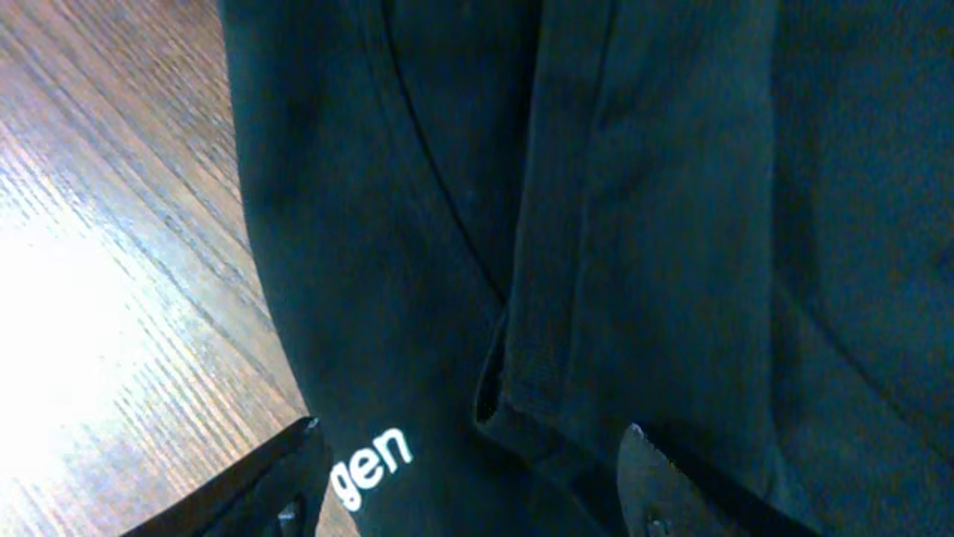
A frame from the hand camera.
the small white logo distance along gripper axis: 1.4 cm
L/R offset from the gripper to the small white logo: 2.9 cm left
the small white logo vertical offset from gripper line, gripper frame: 2.5 cm down
